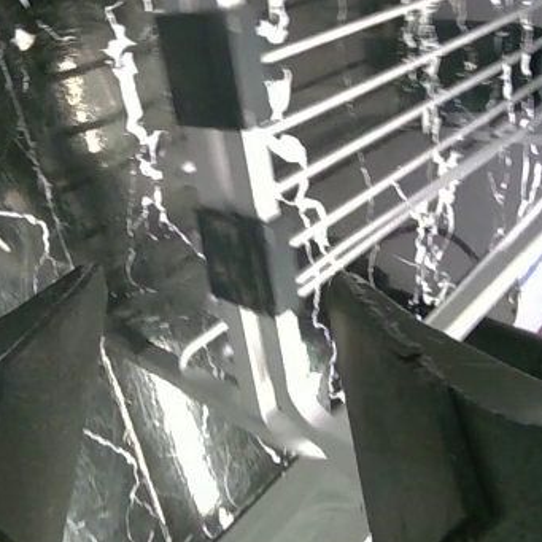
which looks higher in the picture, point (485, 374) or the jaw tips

The jaw tips

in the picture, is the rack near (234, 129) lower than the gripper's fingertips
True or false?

False

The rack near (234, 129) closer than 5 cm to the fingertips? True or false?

True

